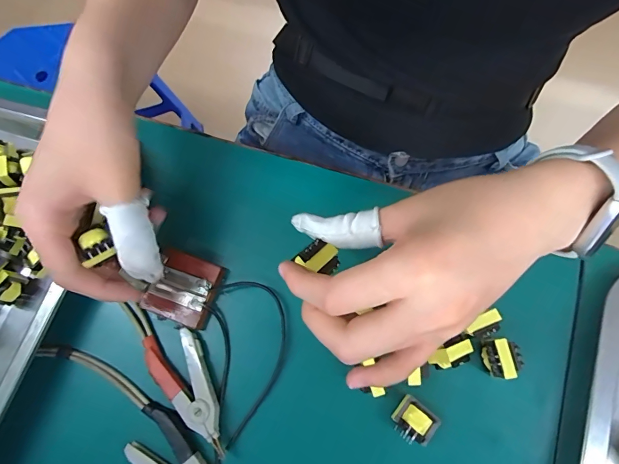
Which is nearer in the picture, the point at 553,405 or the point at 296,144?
the point at 553,405

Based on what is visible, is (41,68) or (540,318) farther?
(41,68)

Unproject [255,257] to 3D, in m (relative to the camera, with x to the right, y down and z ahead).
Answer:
(-0.043, 0.020, 0.295)

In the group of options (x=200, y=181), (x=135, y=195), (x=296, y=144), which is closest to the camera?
(x=135, y=195)

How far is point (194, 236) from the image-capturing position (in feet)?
0.984

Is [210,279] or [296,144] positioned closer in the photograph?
[210,279]

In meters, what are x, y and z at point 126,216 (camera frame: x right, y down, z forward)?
(-0.109, -0.009, 0.222)

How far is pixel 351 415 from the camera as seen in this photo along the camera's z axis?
0.346m

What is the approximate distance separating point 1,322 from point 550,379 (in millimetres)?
406

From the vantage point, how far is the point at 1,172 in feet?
0.981

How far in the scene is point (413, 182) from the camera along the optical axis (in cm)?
39.1

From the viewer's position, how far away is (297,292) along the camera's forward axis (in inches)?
7.32

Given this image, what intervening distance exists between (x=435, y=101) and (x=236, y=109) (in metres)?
0.441

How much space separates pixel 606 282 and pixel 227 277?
27.0 centimetres

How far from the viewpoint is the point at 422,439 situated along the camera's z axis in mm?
232

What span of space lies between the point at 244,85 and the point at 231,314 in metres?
0.521

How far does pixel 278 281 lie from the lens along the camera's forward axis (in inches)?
11.27

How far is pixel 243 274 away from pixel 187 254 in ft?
0.153

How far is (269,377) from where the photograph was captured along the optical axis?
0.264m

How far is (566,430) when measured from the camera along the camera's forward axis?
0.780 ft

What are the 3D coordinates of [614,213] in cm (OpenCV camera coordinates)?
(15.7, -1.0, 19.3)

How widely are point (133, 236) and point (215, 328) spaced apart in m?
0.092

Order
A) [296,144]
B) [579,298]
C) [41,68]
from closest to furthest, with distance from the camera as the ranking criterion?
1. [579,298]
2. [296,144]
3. [41,68]
